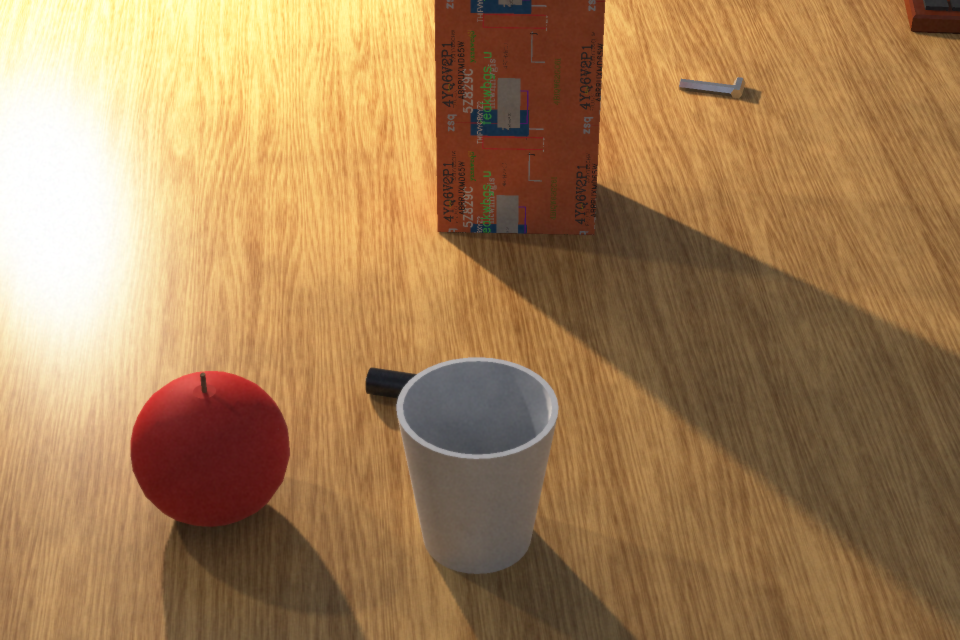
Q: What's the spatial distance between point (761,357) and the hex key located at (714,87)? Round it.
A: approx. 29 centimeters
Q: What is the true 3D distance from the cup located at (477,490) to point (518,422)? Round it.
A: approx. 6 centimeters
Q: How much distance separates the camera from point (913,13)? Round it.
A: approx. 133 centimeters
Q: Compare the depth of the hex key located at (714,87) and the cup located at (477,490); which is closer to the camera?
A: the cup
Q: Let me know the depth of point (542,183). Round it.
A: approx. 110 centimeters
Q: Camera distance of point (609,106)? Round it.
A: approx. 125 centimeters
